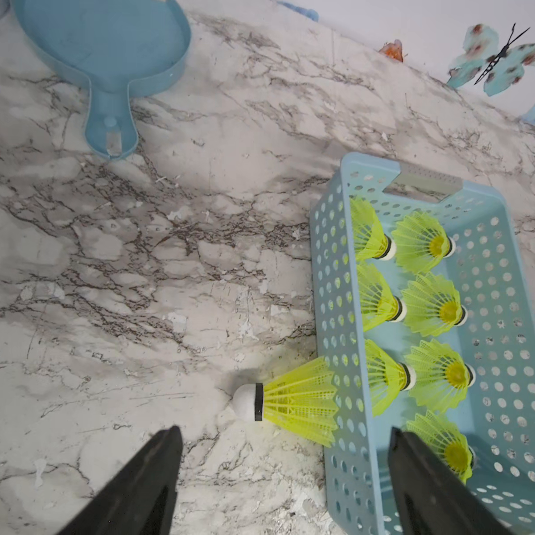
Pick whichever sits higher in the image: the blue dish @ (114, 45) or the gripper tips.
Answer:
The blue dish @ (114, 45) is higher in the image.
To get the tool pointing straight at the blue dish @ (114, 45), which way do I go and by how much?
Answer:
You'd go 15.9 centimeters to the left and 13.9 centimeters up.
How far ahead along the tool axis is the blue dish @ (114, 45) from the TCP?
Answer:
28.1 centimeters from the fingertips.
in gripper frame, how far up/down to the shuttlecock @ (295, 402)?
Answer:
For the arm to point straight at the shuttlecock @ (295, 402), its up/down shift in the tool frame is 10.3 centimeters down.
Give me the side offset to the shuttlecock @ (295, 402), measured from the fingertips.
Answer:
Approximately 1.0 centimeters to the right.
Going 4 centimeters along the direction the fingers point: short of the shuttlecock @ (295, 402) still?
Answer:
yes
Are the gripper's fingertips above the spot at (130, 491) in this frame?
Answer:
Yes.
